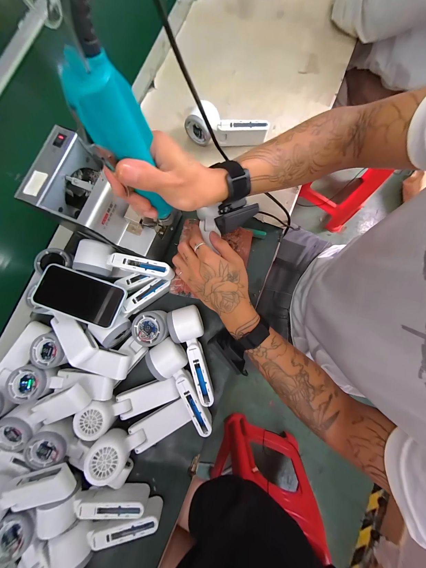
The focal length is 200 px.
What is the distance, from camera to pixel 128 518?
306mm

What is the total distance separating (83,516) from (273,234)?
1.856 ft

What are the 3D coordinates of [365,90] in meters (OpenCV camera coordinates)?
(0.441, -0.560, 0.577)

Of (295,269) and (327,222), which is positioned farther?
(327,222)

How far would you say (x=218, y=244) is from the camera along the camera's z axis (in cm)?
32.7

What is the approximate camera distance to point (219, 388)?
0.377 metres

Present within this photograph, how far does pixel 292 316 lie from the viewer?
50.4 centimetres

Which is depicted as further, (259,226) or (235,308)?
(259,226)

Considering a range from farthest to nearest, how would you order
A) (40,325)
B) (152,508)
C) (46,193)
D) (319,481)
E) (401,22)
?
(319,481) → (401,22) → (40,325) → (152,508) → (46,193)

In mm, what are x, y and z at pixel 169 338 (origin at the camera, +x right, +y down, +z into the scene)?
(-76, 96, 350)

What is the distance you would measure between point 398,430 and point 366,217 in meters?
1.265

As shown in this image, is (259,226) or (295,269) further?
(295,269)

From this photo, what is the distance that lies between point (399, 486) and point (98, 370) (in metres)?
0.413

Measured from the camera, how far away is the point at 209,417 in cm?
33.8

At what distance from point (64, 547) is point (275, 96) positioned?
0.906 m

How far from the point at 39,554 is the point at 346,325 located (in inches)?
23.10

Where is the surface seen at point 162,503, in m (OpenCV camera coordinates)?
(-0.085, 0.371, 0.337)

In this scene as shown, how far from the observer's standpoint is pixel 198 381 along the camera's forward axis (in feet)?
1.113

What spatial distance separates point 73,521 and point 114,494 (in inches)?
2.58

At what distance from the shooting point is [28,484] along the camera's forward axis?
29.1 centimetres

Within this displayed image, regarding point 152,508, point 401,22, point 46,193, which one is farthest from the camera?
point 401,22

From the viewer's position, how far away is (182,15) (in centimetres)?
50.4

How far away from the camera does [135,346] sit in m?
0.362
